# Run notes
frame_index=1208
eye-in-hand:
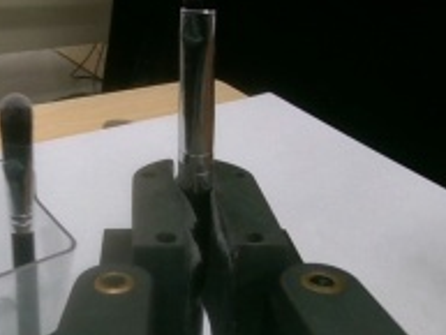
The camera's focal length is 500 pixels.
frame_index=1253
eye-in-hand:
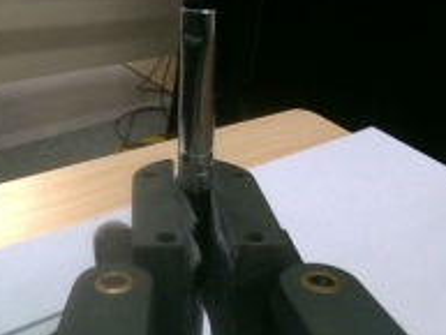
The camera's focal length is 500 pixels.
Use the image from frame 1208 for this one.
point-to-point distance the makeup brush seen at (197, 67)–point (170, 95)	59.1 cm
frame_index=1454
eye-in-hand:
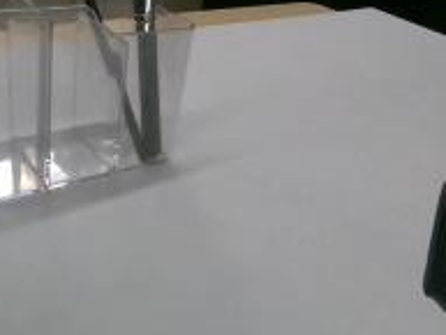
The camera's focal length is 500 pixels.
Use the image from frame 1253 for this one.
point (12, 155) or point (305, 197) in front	point (305, 197)
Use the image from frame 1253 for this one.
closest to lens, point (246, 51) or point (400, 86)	point (400, 86)
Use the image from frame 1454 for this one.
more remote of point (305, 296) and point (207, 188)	point (207, 188)
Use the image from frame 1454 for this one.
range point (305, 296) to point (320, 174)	11.3 cm
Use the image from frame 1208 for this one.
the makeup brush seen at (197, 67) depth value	8.9 cm
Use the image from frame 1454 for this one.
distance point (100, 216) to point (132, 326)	7.2 cm
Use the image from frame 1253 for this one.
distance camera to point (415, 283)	41.9 cm
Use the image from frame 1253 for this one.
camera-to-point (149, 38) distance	182.7 cm
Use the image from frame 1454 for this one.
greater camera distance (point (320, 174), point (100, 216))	point (320, 174)
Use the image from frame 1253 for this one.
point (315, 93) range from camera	139.5 cm
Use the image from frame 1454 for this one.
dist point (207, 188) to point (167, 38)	9.0 cm
